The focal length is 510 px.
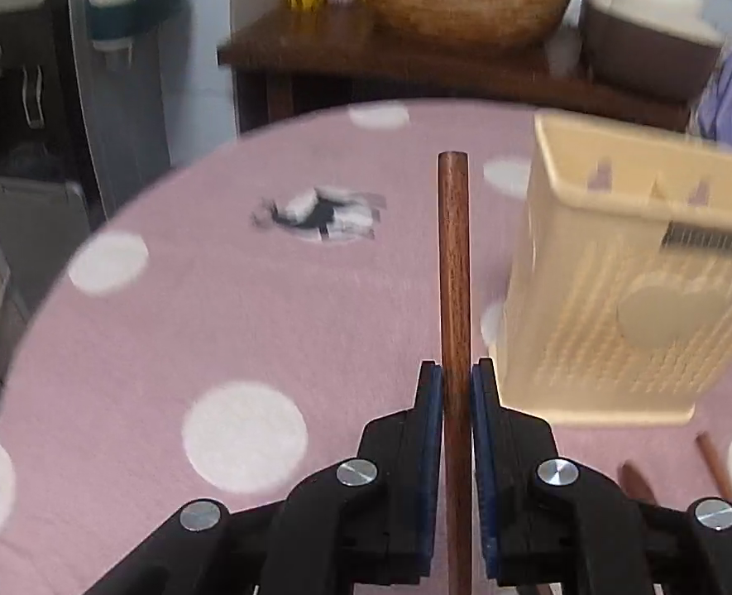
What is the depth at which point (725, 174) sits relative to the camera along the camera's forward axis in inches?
8.40

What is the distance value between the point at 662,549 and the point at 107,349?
0.329 metres

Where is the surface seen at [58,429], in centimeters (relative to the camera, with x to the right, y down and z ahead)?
(-19.0, 8.3, 26.1)

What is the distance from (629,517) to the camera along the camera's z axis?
0.061 meters

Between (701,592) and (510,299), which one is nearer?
(701,592)

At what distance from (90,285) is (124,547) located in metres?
0.203

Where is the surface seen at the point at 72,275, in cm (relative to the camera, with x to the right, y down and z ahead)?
(-23.5, -1.1, 35.5)

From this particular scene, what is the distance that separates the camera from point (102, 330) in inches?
12.54

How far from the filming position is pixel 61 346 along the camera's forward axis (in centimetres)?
30.6

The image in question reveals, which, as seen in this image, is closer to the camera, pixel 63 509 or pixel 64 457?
pixel 63 509

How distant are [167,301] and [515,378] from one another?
0.236 metres

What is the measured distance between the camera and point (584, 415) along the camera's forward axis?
26.9 centimetres

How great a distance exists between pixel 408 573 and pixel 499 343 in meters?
0.246

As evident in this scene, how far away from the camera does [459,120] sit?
54.8 cm

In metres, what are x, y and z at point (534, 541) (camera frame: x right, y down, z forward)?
(0.023, 0.036, 0.065)

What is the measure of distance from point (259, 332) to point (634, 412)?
0.778 ft

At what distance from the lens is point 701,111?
654 mm

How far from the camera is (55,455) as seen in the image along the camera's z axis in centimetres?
24.9

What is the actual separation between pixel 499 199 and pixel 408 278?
0.136 m

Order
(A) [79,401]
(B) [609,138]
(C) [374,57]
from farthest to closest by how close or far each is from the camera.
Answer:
(C) [374,57]
(A) [79,401]
(B) [609,138]

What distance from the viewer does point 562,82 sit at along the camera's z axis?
0.675 metres

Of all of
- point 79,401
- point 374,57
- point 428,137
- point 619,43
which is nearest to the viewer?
point 79,401
